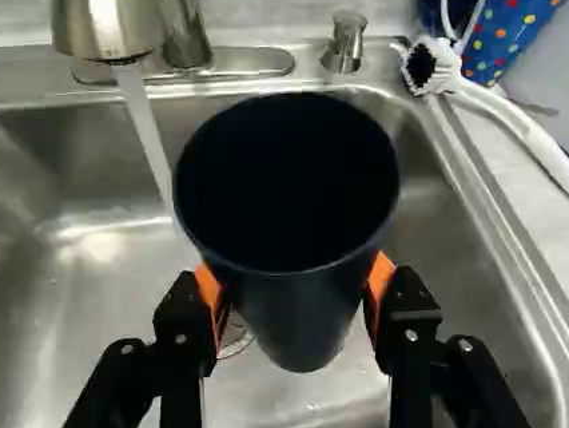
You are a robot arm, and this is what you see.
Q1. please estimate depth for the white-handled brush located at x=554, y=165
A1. 0.328 metres

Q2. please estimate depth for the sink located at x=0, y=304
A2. 0.379 metres

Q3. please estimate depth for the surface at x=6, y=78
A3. 0.361 metres

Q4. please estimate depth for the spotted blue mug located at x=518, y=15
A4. 0.313 metres

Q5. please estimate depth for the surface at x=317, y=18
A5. 0.434 metres

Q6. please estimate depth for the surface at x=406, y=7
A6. 0.438 metres

